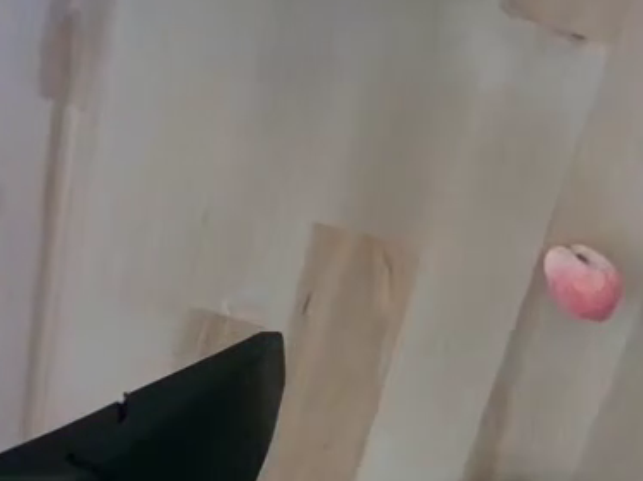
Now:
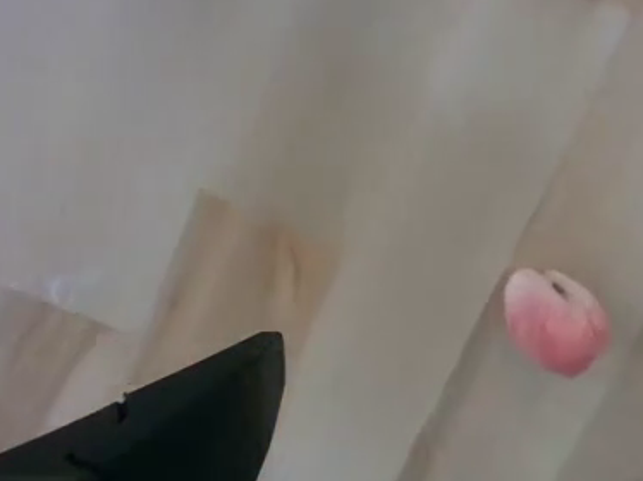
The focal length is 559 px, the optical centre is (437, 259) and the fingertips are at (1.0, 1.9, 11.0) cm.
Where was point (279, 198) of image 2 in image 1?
[371, 220]
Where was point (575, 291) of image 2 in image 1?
[593, 258]
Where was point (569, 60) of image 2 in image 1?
[567, 89]
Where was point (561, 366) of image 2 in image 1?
[591, 315]
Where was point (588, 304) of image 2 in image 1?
[604, 267]
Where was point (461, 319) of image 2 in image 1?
[514, 290]
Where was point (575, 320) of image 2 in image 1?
[595, 279]
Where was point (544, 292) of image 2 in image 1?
[571, 262]
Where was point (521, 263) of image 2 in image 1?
[552, 242]
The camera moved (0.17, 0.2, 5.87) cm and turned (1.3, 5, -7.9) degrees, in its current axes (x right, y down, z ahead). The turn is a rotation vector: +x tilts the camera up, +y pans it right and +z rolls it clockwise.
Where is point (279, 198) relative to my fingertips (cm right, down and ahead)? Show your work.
Match in image 1: (371, 220)
Lens distortion: small
Corrected for the turn = (371, 220) rotated by (-1.3, -5, 7.9) degrees = (326, 220)
Parallax in x = 326 - 279 = 47 px
Pixels from centre = 326 - 437 = -111 px
Depth = (focal length × move right - pixels from centre × move ahead) / parallax = (559 × 0.17 - (-111) × 5.87) / 47 = (95.03 - (-651.57)) / 47 = 746.6 / 47 = 15.9 cm
Right of the camera = (x - centre x) × depth / focal length = (279 - 437) × 15.9 / 559 = -4.5 cm
Down from the camera = (y - centre y) × depth / focal length = (198 - 259) × 15.9 / 559 = -1.7 cm
From the fingertips = (right, down, depth) - fingertips = (-4.5, -1.7, 15.9) - (1.0, 1.9, 11.0) = (-5.5, -3.6, 4.9) cm
Would closing now pinch that exact spot? no
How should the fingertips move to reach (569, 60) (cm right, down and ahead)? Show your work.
Match in image 1: (567, 89)
Lens distortion: small
Corrected for the turn = (567, 89) rotated by (-1.3, -5, 7.9) degrees = (537, 121)
Parallax in y = 121 - 60 = 61 px
Pixels from centre = 121 - 259 = -138 px
Depth = (focal length × move down - pixels from centre × move ahead) / parallax = (559 × 0.2 - (-138) × 5.87) / 61 = (111.8 - (-810.06)) / 61 = 921.86 / 61 = 15.1 cm
Right of the camera = (x - centre x) × depth / focal length = (569 - 437) × 15.1 / 559 = 3.6 cm
Down from the camera = (y - centre y) × depth / focal length = (60 - 259) × 15.1 / 559 = -5.4 cm
From the fingertips = (right, down, depth) - fingertips = (3.6, -5.4, 15.1) - (1.0, 1.9, 11.0) = (2.6, -7.3, 4.1) cm
Would closing now pinch that exact spot? no
